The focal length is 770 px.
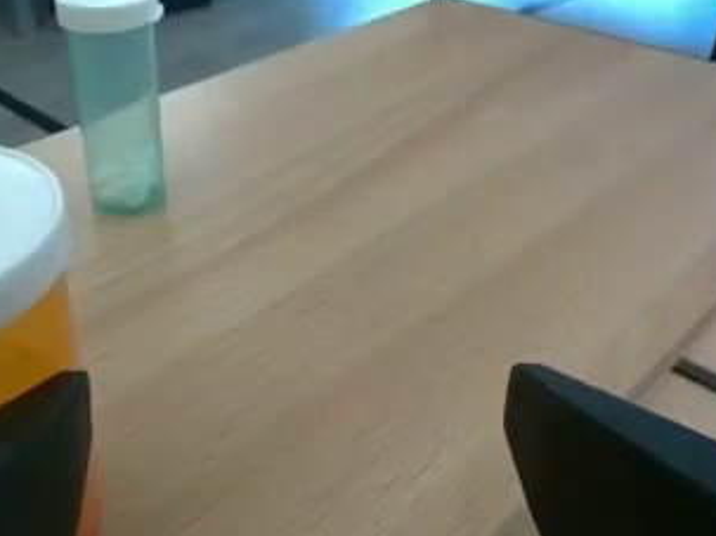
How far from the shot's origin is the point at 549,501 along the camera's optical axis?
0.328ft

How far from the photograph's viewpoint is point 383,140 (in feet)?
0.865

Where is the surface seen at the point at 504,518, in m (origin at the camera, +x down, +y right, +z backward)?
(0.045, 0.025, -0.143)

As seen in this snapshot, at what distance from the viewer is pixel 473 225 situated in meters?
0.223

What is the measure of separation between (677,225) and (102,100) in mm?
163

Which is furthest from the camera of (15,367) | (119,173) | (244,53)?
(244,53)

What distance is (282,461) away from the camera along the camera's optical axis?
149 millimetres

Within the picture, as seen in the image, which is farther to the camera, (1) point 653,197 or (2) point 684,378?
(2) point 684,378

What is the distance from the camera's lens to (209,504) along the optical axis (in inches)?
5.45

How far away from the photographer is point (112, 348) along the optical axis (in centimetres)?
17.0

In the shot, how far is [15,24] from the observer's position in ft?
10.117

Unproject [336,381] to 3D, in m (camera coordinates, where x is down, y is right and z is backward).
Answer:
(0.025, -0.005, -0.168)

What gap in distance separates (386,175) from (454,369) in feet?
0.285

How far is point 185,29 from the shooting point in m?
3.055

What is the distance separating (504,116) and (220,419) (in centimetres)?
17.3

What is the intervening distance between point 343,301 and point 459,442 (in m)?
0.049

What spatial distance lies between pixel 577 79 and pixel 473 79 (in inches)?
1.58

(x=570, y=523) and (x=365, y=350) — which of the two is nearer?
(x=570, y=523)

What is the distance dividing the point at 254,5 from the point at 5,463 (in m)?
3.481

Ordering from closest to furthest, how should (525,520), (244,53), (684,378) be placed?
1. (525,520)
2. (684,378)
3. (244,53)

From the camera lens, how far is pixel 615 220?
0.230 m

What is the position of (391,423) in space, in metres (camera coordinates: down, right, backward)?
(0.032, 0.006, -0.159)

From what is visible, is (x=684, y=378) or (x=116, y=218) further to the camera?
(x=684, y=378)
